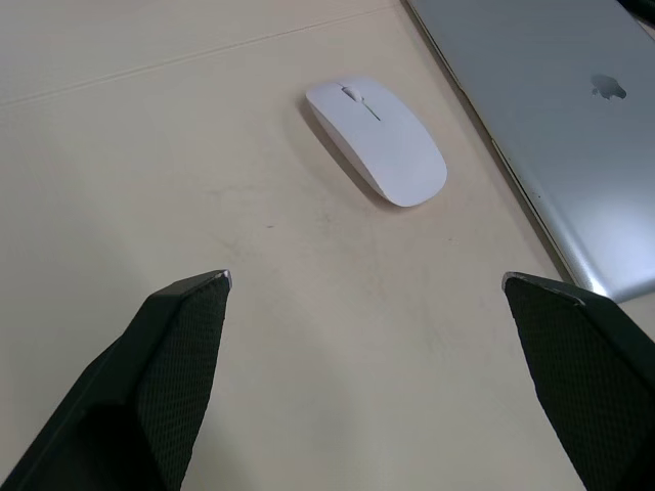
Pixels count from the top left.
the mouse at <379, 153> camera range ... 252mm
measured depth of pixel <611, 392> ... 64mm
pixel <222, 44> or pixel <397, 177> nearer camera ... pixel <397, 177>
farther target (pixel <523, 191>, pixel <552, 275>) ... pixel <523, 191>
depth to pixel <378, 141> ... 254mm
